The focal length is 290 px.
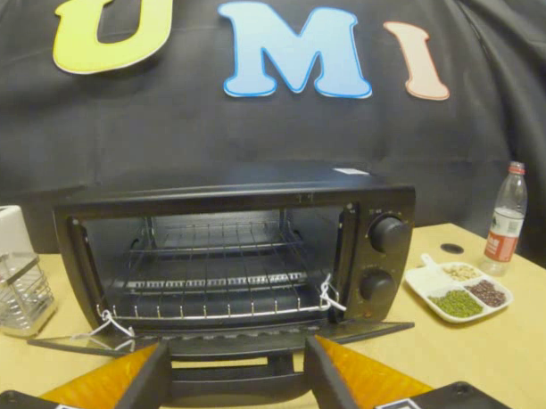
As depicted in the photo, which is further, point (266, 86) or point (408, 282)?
point (266, 86)

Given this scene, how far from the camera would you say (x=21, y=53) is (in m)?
0.396

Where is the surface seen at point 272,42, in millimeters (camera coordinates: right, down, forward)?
(15, -436, 574)

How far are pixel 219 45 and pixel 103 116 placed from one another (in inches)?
12.50

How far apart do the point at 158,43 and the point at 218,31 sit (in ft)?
0.461

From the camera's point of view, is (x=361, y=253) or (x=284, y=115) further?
(x=284, y=115)

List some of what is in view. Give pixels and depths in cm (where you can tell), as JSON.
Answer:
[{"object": "plastic bottle", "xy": [504, 216]}, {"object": "bare wire rack", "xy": [212, 282]}, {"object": "wooden table", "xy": [515, 355]}, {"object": "wire basket", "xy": [15, 303]}, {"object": "black electric oven", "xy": [229, 199], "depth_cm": 23.8}]

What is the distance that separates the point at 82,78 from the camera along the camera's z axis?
46.9 centimetres

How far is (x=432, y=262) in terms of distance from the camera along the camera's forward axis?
0.456m

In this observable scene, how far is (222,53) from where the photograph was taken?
1.811ft

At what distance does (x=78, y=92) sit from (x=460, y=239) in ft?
3.214

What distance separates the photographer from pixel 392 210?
0.269 meters

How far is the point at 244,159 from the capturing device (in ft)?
2.029

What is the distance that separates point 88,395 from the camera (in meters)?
0.066

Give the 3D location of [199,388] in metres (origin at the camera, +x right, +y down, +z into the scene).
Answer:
(-0.034, 0.110, 0.116)

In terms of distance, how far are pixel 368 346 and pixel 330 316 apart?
71 millimetres

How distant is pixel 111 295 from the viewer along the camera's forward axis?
279mm

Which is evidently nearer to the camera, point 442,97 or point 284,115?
point 284,115
